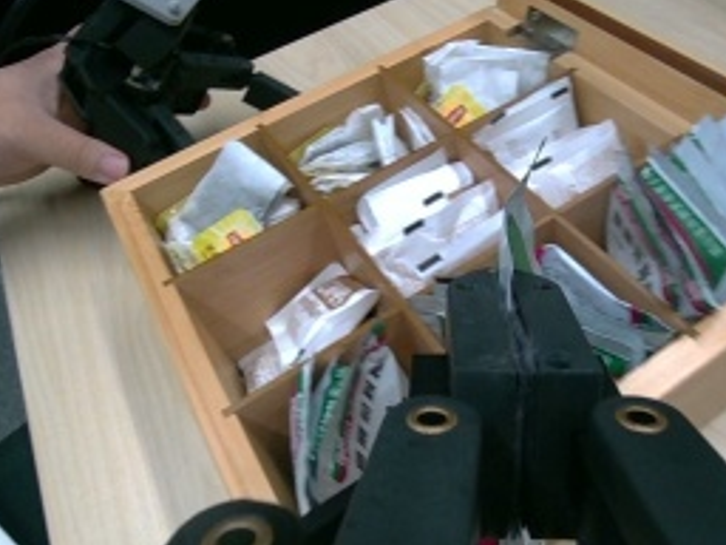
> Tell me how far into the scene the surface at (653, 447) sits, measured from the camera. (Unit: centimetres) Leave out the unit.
6
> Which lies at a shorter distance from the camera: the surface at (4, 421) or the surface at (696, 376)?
surface at (696, 376)
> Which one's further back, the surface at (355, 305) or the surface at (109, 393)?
surface at (109, 393)
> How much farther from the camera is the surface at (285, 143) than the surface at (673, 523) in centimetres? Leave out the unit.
27
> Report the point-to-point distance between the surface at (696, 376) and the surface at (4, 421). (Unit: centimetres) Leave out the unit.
121
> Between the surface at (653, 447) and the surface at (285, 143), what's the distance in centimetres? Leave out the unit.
28
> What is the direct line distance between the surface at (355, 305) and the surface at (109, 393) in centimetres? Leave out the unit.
16
